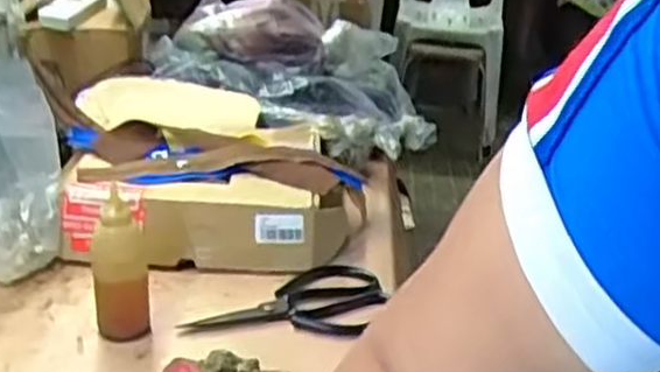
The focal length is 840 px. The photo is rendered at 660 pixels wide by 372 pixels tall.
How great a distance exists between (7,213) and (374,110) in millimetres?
482

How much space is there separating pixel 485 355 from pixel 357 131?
0.798 meters

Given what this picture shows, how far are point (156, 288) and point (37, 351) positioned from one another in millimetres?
135

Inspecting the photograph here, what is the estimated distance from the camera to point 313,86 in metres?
1.120

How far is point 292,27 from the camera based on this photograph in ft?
3.676

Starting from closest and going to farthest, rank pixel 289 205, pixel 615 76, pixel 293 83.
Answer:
pixel 615 76 < pixel 289 205 < pixel 293 83

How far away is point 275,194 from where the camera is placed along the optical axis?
883mm

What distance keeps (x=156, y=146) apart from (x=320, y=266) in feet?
0.726

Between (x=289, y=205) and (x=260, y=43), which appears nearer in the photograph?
(x=289, y=205)

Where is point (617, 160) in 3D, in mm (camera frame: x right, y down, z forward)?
(79, -7, 231)

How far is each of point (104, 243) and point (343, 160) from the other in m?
0.403

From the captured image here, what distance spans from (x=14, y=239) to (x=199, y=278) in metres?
0.185

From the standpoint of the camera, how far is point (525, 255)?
248 mm

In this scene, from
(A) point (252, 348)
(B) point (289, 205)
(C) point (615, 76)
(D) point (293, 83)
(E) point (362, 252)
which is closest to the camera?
(C) point (615, 76)

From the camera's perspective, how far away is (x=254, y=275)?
85.6cm

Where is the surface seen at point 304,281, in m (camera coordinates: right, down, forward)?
(-0.026, 0.098, 0.859)

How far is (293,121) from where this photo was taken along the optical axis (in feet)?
3.432

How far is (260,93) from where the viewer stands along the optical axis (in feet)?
3.646

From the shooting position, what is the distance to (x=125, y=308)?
0.758 meters

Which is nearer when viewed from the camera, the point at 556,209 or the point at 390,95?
the point at 556,209

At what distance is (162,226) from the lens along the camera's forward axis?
2.792ft

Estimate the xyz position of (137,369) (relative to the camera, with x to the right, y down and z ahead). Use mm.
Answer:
(-169, 160, 737)

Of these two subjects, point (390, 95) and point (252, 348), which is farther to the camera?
point (390, 95)
